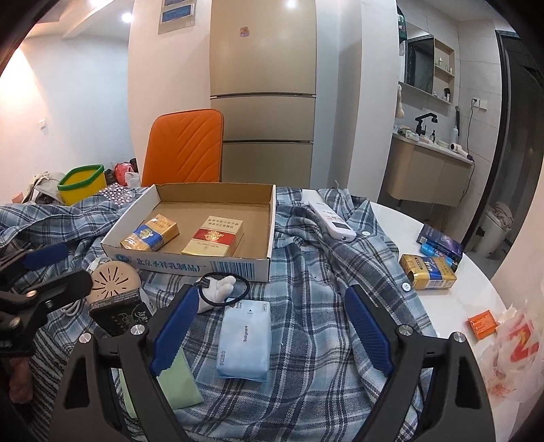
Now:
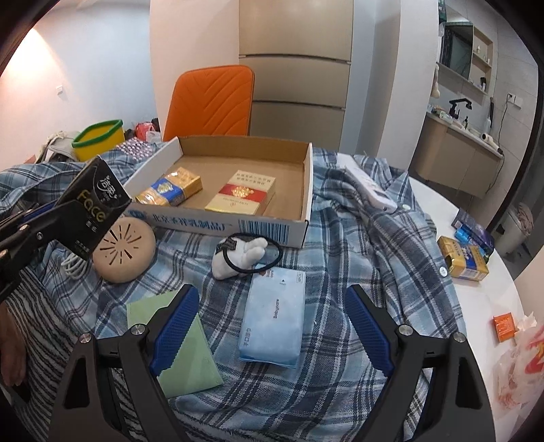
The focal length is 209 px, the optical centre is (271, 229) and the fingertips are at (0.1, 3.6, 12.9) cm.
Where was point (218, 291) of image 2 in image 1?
[197, 323]
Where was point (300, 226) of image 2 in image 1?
[263, 263]
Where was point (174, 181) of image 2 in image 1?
[154, 227]
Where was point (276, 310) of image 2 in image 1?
[245, 334]
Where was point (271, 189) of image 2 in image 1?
[240, 232]
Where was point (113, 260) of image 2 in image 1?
[105, 298]
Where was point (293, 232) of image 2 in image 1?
[257, 269]
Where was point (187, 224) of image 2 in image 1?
[167, 267]
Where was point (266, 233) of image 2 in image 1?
[235, 271]
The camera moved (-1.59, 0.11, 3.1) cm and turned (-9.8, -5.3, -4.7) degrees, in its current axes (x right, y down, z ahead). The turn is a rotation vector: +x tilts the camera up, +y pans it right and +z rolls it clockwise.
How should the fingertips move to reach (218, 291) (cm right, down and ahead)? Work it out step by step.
Match in image 1: (197, 323)
Lens distortion: too large to triangulate
Depth by eye ≈ 16.7 cm
Right of the camera ≈ -4.5 cm
Down from the camera ≈ 5.2 cm
Offset = (right, down, depth) − fingertips = (-4.5, 5.2, 16.7) − (0.1, 3.6, 12.9) = (-4.6, 1.6, 3.8) cm
Would the fingertips close on that exact spot? no
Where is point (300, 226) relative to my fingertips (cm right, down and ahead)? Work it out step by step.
Match in image 1: (263, 263)
Lens distortion: small
With the camera's turn undone = (263, 263) rotated by (9.8, 5.3, 4.7) degrees = (281, 227)
Disparity in x = 281 − 300 = -19 px
Pixels from centre = 281 − 271 = 10 px
Depth = (focal length × move right − pixels from centre × move ahead) / disparity = (209 × (-1.59) − 10 × 3.1) / (-19) = (-332.31 − 31) / (-19) = -363.31 / (-19) = 19.1 cm
Right of the camera = (x − centre x) × depth / focal length = (300 − 271) × 19.1 / 209 = 2.7 cm
Down from the camera = (y − centre y) × depth / focal length = (226 − 229) × 19.1 / 209 = -0.3 cm
Offset = (right, down, depth) − fingertips = (2.7, -0.3, 19.1) − (0.1, 3.6, 12.9) = (2.6, -3.9, 6.2) cm
Would the fingertips close on that exact spot? no
